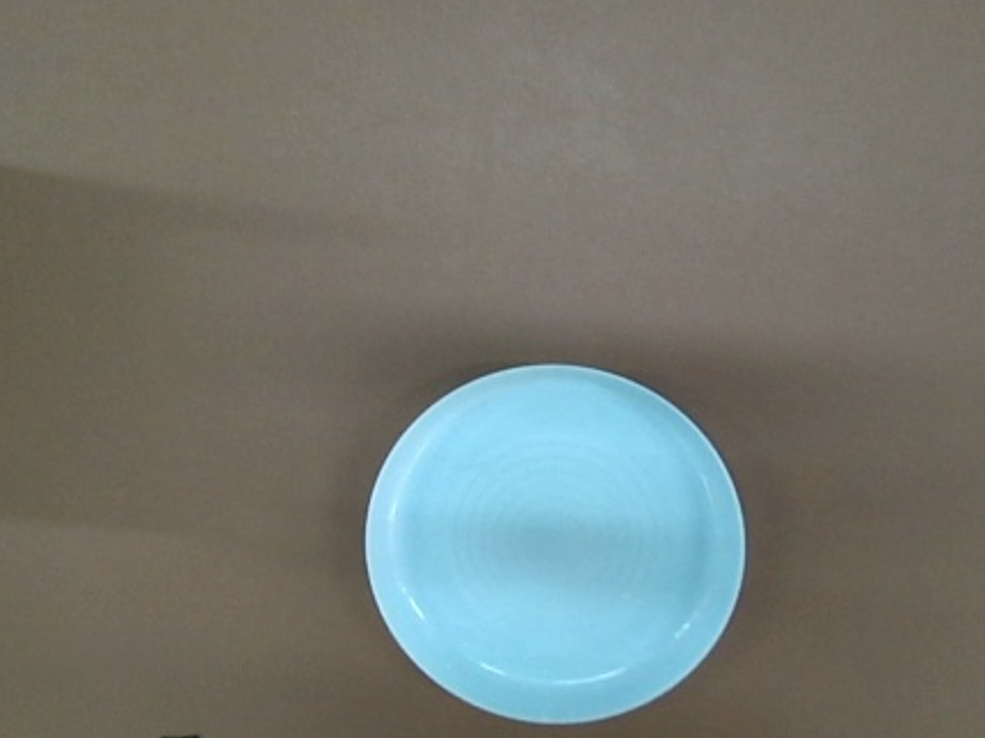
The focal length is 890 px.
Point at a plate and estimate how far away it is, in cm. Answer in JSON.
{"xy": [554, 542], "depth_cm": 44.3}
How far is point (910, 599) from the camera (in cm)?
44.0
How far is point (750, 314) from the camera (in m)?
0.413
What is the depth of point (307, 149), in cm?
40.9
